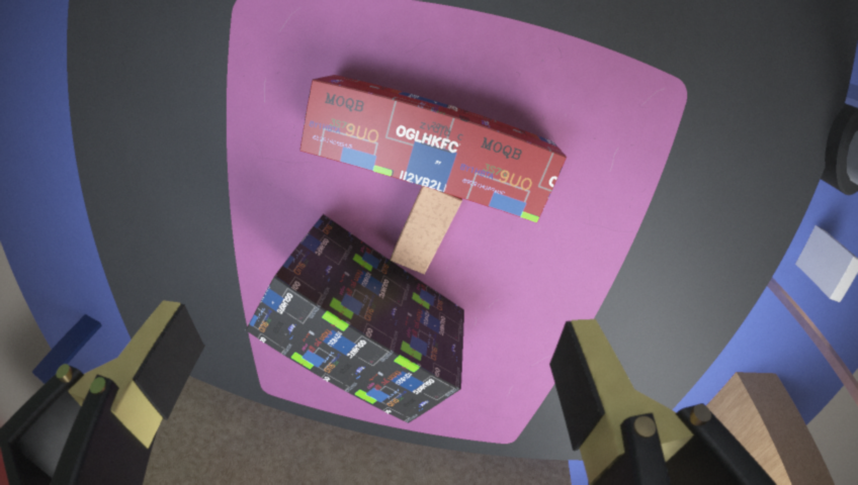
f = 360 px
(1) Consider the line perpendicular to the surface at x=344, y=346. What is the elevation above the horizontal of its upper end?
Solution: around 90 degrees
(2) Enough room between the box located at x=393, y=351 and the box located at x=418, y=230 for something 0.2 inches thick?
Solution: yes
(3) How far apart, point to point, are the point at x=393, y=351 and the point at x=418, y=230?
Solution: around 3.4 inches
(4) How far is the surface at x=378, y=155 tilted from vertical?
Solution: around 90 degrees
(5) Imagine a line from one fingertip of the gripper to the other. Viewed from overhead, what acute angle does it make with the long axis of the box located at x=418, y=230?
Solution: around 69 degrees
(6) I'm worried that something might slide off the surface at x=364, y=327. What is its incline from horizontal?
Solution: around 89 degrees
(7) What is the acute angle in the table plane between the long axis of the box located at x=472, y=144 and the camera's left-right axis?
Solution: around 16 degrees
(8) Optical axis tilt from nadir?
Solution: around 30 degrees
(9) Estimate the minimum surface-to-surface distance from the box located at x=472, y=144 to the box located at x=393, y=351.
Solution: around 2.4 inches
